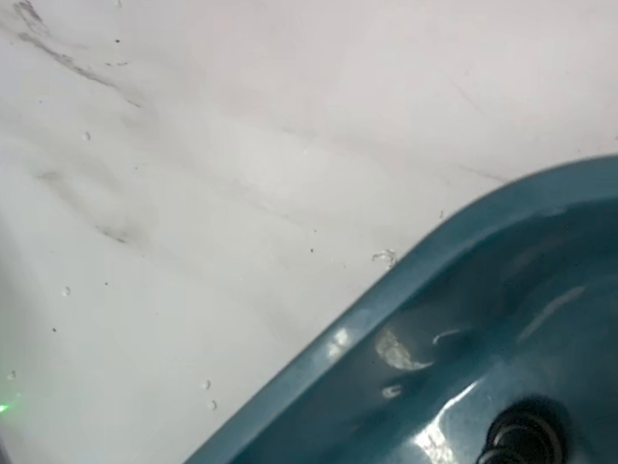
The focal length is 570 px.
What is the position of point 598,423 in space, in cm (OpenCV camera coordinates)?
(6.9, 4.3, 12.3)

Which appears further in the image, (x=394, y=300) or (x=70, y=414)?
(x=70, y=414)

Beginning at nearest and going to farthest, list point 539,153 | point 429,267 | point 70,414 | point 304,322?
1. point 429,267
2. point 539,153
3. point 304,322
4. point 70,414

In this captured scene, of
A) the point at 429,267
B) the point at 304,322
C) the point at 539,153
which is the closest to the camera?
the point at 429,267

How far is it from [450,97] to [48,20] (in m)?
0.16

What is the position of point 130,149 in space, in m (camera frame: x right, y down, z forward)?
(-0.056, -0.025, 0.215)

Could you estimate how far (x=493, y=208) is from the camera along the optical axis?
0.08m

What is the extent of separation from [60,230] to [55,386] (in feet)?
0.17

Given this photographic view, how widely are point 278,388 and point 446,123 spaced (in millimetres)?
84

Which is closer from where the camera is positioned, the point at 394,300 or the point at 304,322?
the point at 394,300

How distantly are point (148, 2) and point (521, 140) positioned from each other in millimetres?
137

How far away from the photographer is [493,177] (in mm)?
142

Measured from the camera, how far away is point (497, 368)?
0.14 meters

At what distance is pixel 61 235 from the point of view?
23.3 cm

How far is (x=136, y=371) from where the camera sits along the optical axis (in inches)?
8.28

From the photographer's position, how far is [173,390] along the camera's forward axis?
20.1cm

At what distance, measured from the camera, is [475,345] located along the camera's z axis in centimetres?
13.4

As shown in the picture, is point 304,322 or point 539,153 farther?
point 304,322

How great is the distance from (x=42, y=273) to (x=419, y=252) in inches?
7.47

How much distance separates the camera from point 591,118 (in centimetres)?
12.8

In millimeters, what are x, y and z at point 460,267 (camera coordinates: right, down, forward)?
(24, 5, 86)

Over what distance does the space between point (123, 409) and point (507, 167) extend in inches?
5.96

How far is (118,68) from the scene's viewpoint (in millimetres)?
219
